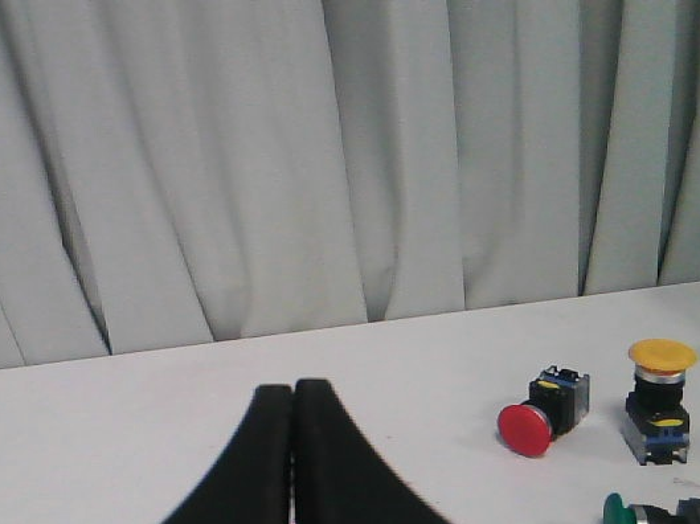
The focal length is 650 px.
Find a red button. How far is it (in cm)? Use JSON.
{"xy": [524, 429], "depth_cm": 46.9}
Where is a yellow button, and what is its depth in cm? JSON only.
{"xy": [660, 356], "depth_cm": 44.1}
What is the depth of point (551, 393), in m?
0.47
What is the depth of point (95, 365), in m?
0.72
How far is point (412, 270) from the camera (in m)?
0.68
